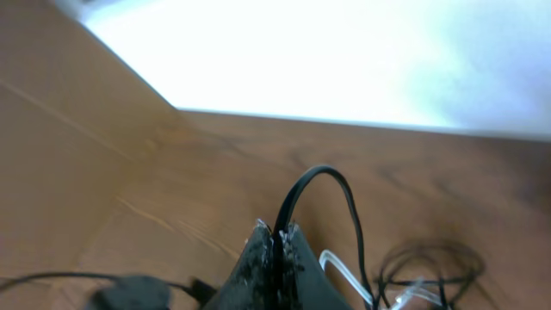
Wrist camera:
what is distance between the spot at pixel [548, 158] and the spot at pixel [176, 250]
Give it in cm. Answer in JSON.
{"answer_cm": 71.1}
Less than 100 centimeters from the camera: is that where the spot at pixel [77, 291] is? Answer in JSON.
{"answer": true}
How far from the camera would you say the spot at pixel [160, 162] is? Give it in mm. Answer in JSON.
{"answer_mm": 842}
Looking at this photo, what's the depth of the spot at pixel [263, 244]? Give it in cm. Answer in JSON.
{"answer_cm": 8.4}
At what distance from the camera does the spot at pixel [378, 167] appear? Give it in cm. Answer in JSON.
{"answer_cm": 53.0}
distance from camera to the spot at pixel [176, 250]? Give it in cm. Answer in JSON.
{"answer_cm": 64.3}
